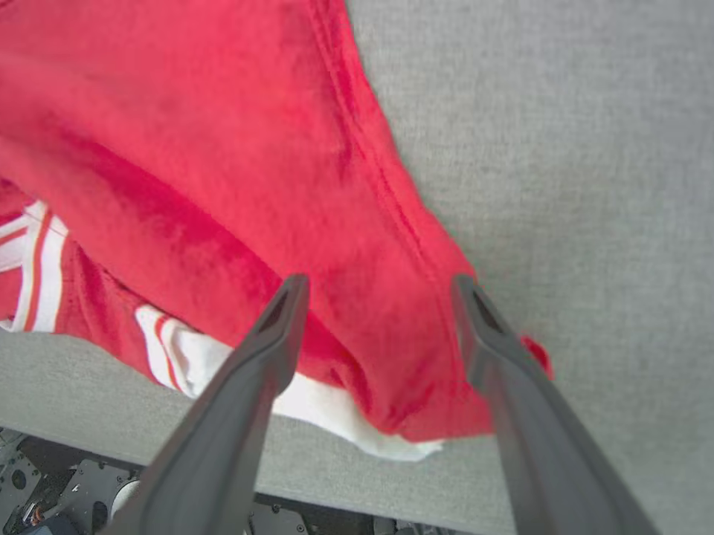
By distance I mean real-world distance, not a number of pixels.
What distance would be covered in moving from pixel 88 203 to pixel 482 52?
6.61 inches

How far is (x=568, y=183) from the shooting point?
0.464ft

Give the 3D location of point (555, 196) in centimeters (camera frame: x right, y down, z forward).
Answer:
(8.0, -2.9, 14.3)

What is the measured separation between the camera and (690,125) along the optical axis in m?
0.133

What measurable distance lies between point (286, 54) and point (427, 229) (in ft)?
0.304

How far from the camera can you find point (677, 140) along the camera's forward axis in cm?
13.3

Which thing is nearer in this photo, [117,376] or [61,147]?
[61,147]

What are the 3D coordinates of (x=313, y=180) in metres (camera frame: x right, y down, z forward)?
(-0.017, -0.033, 0.140)

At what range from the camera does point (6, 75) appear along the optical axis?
15.0cm

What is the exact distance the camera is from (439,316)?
0.131 meters

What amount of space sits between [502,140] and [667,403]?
0.411 feet

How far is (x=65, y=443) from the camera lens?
197 millimetres

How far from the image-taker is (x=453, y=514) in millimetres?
150

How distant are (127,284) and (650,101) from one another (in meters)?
0.218

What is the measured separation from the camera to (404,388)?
12.9 cm

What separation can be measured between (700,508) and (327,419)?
0.155 metres

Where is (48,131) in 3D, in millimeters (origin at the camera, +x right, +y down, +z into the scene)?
(-124, -55, 148)

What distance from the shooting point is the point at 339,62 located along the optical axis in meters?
0.149

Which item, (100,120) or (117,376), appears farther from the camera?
(117,376)

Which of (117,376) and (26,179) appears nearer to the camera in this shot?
(26,179)

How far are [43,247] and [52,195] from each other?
0.091 ft
